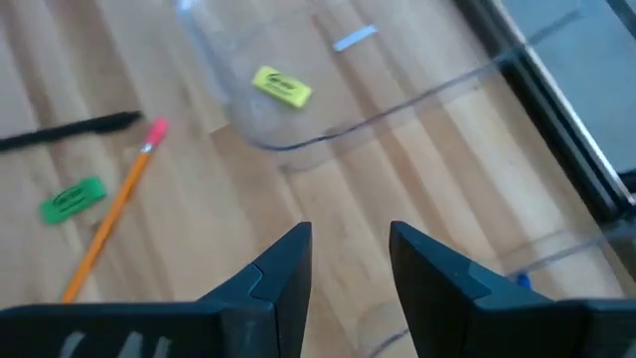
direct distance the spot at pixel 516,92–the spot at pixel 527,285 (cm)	17.7
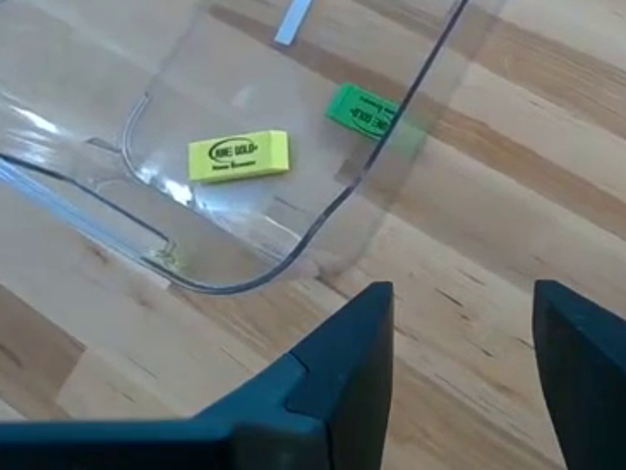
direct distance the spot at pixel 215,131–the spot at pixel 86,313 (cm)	11.2
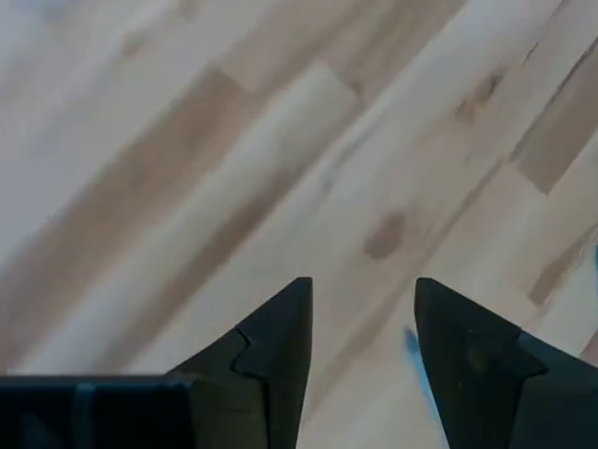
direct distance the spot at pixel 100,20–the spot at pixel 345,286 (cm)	21.7
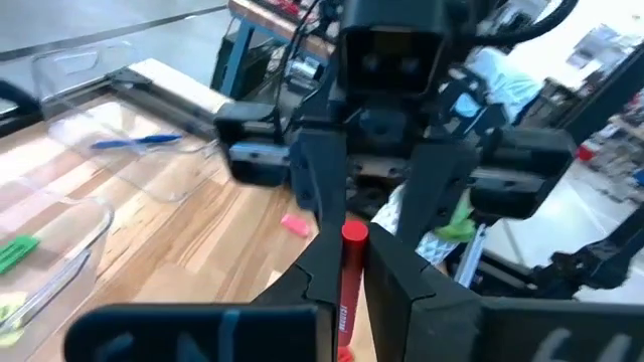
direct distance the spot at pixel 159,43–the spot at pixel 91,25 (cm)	46.3
